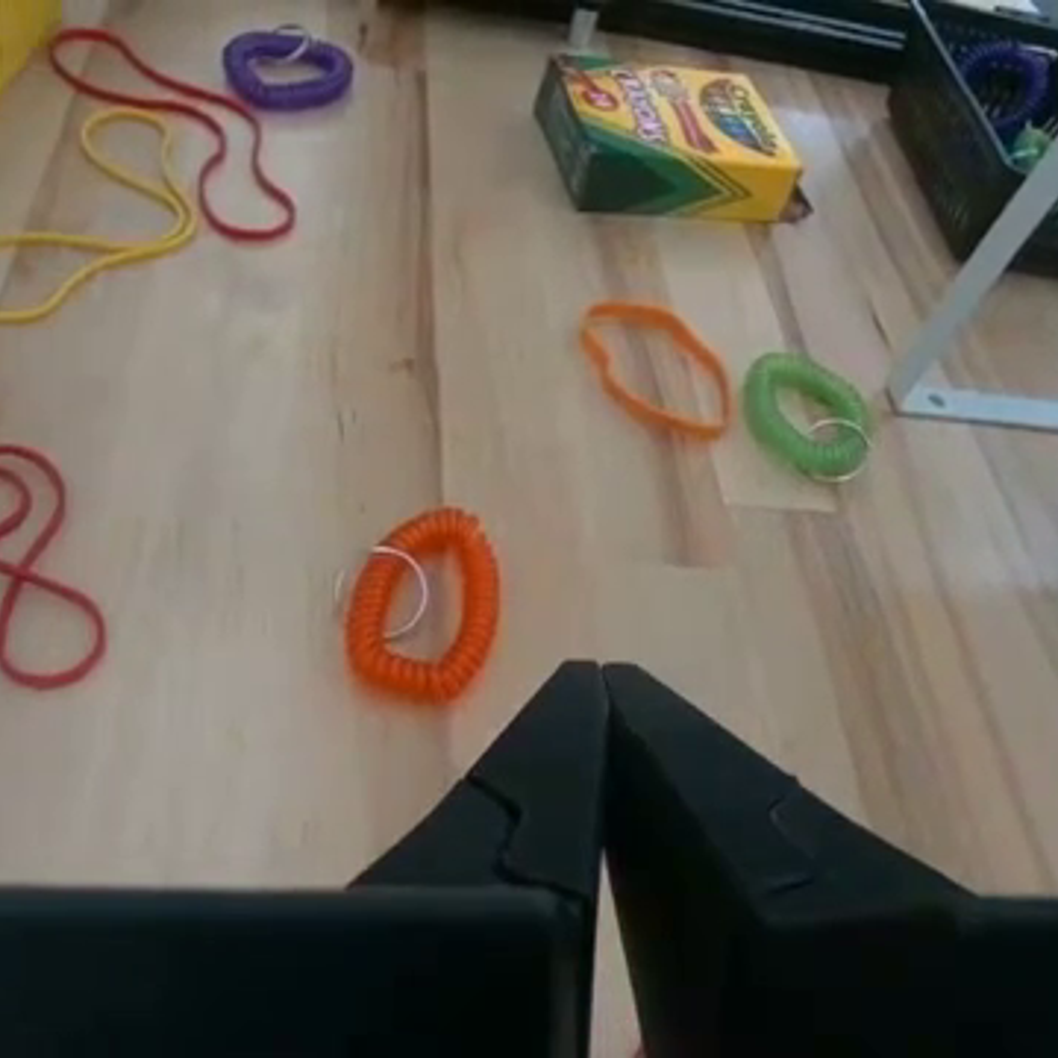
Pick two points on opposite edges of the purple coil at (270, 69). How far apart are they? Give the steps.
Real span ~ 5.3 cm
Edge pixels: (224, 69), (354, 69)
Span in the image = 354 - 224 = 130 px
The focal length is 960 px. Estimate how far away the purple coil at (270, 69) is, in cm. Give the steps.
Distance from the camera = focal length * real span / span in the image = 960 * 5.3 / 130 = 39.1 cm
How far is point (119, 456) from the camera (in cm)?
27.1
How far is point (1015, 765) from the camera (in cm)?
27.6
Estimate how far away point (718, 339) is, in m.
0.362
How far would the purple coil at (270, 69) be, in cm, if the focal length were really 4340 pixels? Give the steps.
Distance from the camera = focal length * real span / span in the image = 4340 * 5.3 / 130 = 176.9 cm
